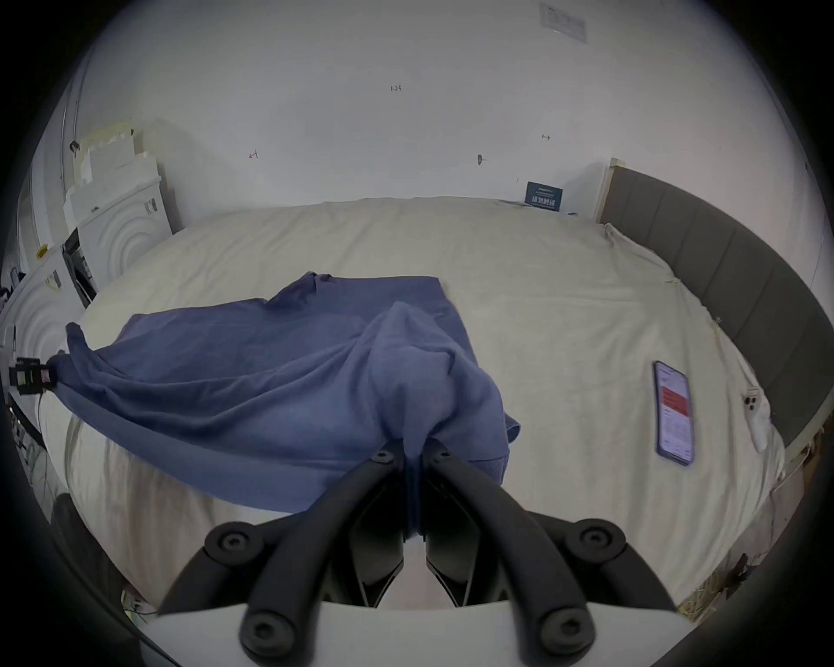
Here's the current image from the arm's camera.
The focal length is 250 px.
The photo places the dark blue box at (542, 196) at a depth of 34.9 in.
